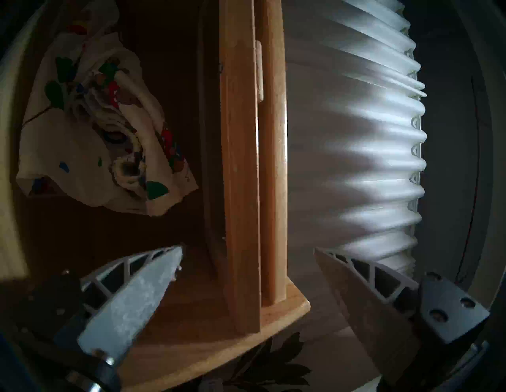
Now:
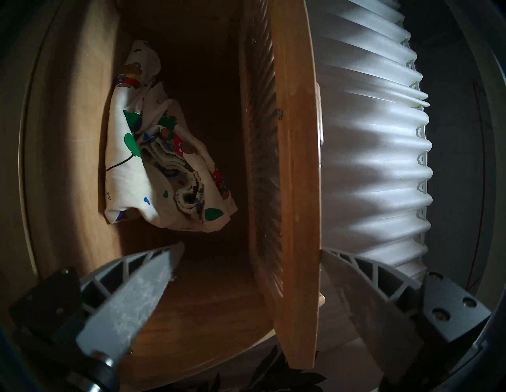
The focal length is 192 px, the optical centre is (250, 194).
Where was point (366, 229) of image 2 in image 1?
[352, 219]
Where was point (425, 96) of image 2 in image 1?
[423, 86]
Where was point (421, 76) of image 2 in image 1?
[419, 66]
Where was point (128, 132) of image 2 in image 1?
[54, 80]
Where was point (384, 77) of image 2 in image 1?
[381, 63]
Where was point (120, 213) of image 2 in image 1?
[35, 183]
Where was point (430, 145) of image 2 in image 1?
[425, 136]
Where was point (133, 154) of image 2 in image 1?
[52, 105]
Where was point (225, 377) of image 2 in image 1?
hidden
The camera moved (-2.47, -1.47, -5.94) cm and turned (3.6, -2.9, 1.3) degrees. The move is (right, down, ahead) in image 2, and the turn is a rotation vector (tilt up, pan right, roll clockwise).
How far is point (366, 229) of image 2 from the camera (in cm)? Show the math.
Match in image 1: (352, 219)
Lens distortion: too large to triangulate
Depth ~ 132.1 cm
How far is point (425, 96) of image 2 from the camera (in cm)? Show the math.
Match in image 1: (423, 86)
Lens distortion: too large to triangulate
Depth ~ 130.1 cm
